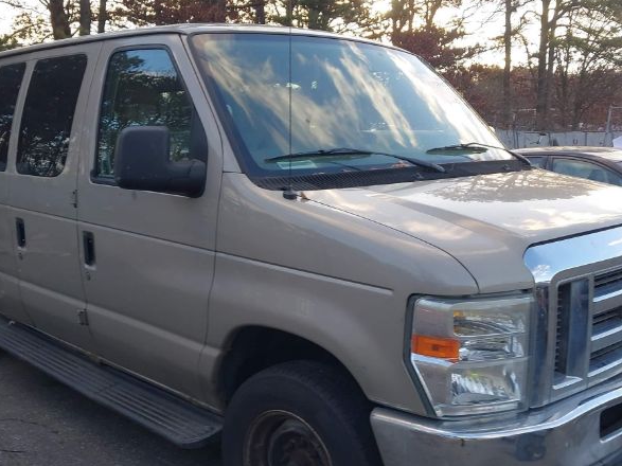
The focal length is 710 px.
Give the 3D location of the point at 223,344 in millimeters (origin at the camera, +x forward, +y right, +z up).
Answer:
(3044, -382, -486)

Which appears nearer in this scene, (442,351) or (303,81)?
(442,351)

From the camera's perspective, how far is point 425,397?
2.32m

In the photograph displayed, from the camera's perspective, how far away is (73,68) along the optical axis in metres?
4.06

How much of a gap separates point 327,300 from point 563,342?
83cm

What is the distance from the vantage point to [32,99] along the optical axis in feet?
14.5

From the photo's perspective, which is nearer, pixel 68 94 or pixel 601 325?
pixel 601 325

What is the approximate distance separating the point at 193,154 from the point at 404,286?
4.15 feet

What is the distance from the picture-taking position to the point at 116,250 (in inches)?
141

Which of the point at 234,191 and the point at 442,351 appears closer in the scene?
the point at 442,351

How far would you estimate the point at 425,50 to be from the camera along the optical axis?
2418 centimetres

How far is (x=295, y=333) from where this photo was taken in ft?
8.78

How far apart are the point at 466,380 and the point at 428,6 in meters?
27.6

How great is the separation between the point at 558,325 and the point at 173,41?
218cm

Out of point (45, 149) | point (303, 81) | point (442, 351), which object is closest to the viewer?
point (442, 351)

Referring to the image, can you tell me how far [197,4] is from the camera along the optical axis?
22.4m

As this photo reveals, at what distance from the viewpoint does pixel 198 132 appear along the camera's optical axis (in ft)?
10.3

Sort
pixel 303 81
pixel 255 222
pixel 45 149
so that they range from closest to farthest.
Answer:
1. pixel 255 222
2. pixel 303 81
3. pixel 45 149

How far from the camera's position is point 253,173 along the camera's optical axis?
2962 millimetres

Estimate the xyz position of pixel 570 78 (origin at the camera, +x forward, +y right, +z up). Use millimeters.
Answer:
(38521, 14008, 8301)

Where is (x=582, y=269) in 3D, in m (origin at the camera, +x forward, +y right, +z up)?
(2.45, 0.94, -0.13)

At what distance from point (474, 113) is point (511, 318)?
7.23 feet

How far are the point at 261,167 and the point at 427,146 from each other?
1.01 metres
